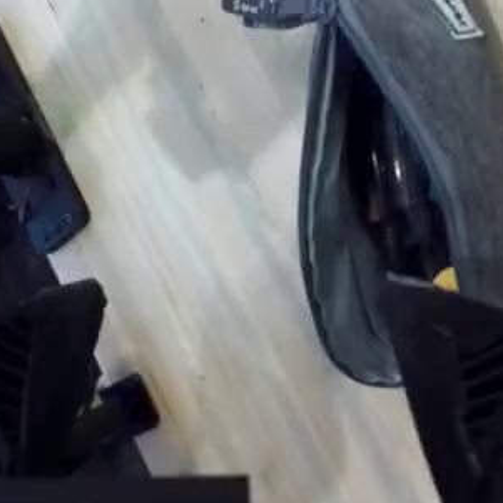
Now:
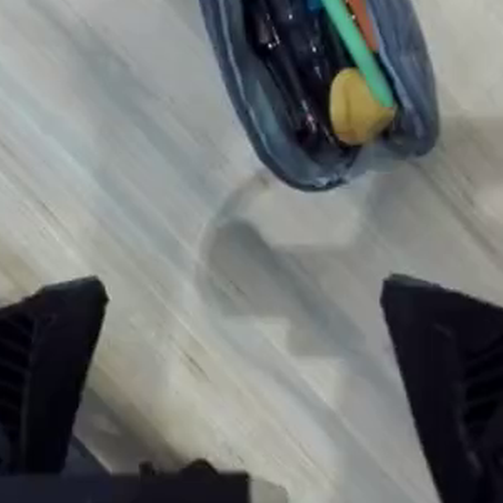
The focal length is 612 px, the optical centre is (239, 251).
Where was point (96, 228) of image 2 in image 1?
[207, 327]
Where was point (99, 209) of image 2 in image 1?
[213, 312]
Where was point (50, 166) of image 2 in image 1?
[182, 263]
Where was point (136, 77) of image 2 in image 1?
[265, 207]
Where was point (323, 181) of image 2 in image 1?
[395, 375]
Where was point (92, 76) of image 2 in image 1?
[230, 196]
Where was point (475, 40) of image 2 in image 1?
out of view
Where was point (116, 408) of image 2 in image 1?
hidden
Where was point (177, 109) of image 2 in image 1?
[295, 246]
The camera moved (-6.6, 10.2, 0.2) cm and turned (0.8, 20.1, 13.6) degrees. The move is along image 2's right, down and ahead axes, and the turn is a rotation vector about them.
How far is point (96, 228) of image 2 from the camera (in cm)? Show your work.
In image 1: (207, 327)
Lens distortion: small
With the camera's turn undone = (207, 327) rotated by (-0.8, -20.1, -13.6) degrees = (2, 375)
Parallax in y = 375 - 228 = 147 px
Pixels from centre = 375 - 251 = 124 px
Depth = (focal length * move down - pixels from centre * move ahead) / parallax = (612 * 10.2 - 124 * 0.2) / 147 = (6242.4 - 24.8) / 147 = 6217.6 / 147 = 42.3 cm
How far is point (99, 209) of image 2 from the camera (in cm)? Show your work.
In image 1: (213, 312)
Lens distortion: small
With the camera's turn undone = (213, 312) rotated by (-0.8, -20.1, -13.6) degrees = (5, 357)
Parallax in y = 357 - 209 = 148 px
Pixels from centre = 357 - 251 = 106 px
Depth = (focal length * move down - pixels from centre * move ahead) / parallax = (612 * 10.2 - 106 * 0.2) / 148 = (6242.4 - 21.2) / 148 = 6221.2 / 148 = 42.0 cm
